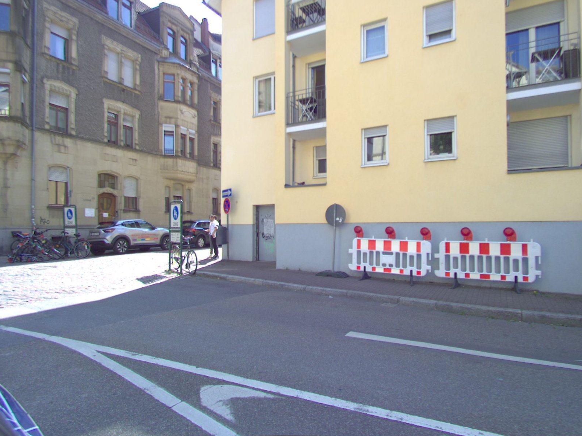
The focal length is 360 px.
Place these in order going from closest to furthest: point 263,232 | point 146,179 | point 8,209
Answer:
1. point 263,232
2. point 8,209
3. point 146,179

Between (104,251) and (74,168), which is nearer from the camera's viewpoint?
(104,251)

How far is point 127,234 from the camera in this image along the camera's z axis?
16.2 metres

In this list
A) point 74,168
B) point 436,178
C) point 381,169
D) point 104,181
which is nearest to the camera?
point 436,178

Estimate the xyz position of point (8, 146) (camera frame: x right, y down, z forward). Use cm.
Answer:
(-1152, -282, 1475)

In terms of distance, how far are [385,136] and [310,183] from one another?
325cm

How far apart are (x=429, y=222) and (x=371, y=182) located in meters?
1.75

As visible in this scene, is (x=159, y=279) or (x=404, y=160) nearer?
(x=404, y=160)

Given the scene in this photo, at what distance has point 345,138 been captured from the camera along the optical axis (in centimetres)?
993

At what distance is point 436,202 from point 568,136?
344 cm

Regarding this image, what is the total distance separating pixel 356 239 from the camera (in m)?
9.67

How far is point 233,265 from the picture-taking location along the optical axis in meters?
12.3

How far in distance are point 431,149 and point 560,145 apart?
3002mm

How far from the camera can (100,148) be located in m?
19.0

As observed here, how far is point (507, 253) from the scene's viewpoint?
25.5 ft

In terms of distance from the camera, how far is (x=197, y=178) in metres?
25.6

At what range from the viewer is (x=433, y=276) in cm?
873

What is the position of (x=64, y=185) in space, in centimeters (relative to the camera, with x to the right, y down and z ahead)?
(-1241, -175, 1988)

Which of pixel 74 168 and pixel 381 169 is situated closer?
pixel 381 169

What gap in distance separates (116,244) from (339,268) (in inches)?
416

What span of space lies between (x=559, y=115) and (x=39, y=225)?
19.5 m

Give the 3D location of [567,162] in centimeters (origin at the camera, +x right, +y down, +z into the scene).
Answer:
(656, -129, 862)

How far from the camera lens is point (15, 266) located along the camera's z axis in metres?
12.2
